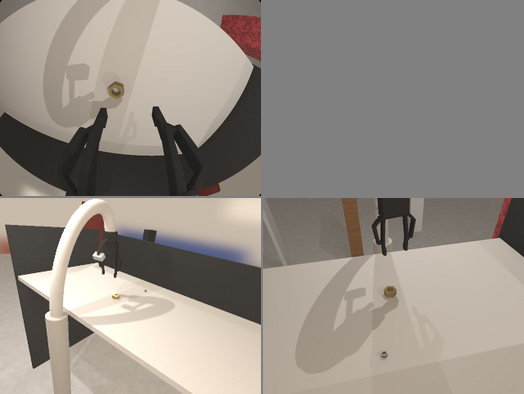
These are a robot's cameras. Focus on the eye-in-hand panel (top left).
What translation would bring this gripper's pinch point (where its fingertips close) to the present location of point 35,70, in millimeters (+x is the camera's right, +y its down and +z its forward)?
(-338, -116, 89)

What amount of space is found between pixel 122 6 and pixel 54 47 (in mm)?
210

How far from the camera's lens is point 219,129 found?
0.41 meters

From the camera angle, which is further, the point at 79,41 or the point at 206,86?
the point at 206,86

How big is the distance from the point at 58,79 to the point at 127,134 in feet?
1.09

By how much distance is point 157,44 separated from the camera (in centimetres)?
21.2

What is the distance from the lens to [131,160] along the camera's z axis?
1.901ft

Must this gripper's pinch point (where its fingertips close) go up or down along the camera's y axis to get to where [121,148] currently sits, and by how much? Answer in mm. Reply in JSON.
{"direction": "down", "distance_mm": 241}

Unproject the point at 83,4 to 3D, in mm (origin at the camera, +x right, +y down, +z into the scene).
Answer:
(-113, -226, 146)

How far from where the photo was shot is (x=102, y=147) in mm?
468

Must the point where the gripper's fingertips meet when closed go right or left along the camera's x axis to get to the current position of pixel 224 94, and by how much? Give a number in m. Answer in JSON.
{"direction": "right", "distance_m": 0.391}

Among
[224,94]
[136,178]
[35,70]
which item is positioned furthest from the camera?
[136,178]

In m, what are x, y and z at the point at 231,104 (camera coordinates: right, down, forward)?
(0.506, 0.030, 0.319)

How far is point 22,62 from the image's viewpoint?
20.5cm

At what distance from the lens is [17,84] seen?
0.829 ft

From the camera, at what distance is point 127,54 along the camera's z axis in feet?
0.75

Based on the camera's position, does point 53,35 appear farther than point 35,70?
No

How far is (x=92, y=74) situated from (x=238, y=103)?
67.1 cm

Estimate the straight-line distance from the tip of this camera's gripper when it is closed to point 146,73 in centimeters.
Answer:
14.6

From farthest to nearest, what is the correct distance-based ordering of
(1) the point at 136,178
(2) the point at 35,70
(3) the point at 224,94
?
(1) the point at 136,178
(3) the point at 224,94
(2) the point at 35,70

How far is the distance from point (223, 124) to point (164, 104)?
448 mm

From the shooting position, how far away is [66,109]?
12.79 inches

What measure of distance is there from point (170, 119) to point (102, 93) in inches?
10.13

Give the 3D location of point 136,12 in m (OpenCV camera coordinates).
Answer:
(0.013, -0.191, 0.169)

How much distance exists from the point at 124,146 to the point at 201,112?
0.39 m

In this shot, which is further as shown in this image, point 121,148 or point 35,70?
point 121,148

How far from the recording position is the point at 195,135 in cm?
42.9
